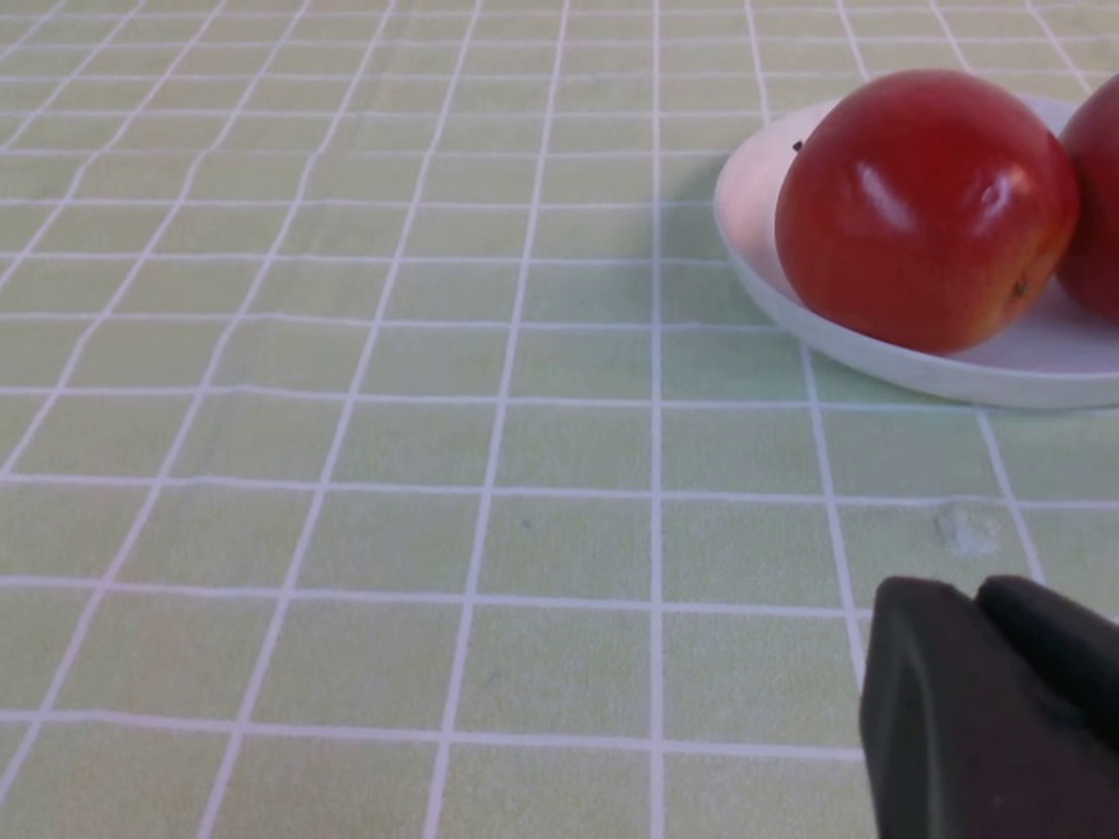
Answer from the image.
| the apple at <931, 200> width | 79 millimeters |
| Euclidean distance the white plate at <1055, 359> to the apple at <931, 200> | 80 millimeters |
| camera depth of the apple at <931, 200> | 284 millimeters |
